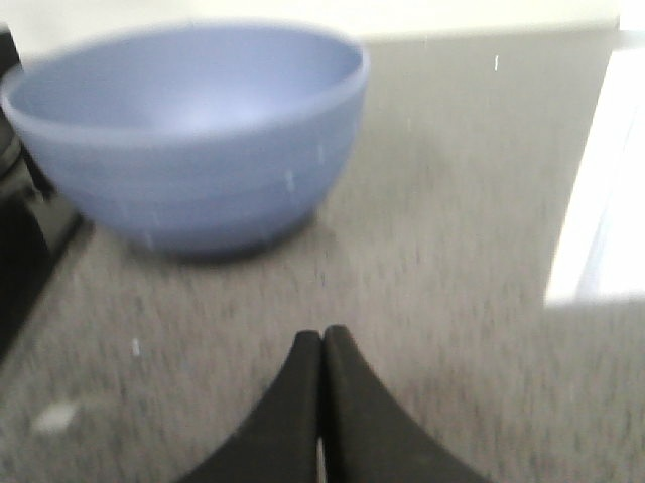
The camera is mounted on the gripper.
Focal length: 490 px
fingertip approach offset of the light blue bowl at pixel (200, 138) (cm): 6
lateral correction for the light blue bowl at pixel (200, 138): left
